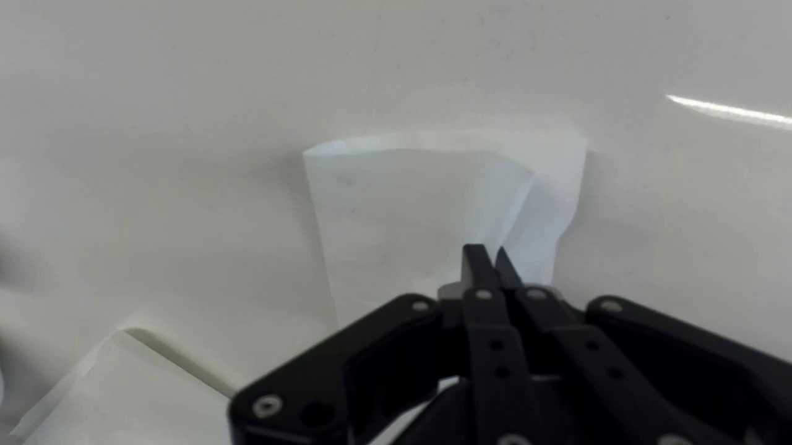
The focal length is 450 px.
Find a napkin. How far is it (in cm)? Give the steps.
Pixel: (396, 216)
Endpoints: (320, 237), (581, 183)
Apparent size = sqrt((581 - 320)**2 + (237 - 183)**2) = 267 px
Actual size ~ 12.5 cm
Distance = focal length * actual size / apparent size = 450 * 12.5 / 267 = 21.1 cm
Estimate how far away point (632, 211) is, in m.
0.20
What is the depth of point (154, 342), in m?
0.28
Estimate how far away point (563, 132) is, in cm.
19.0
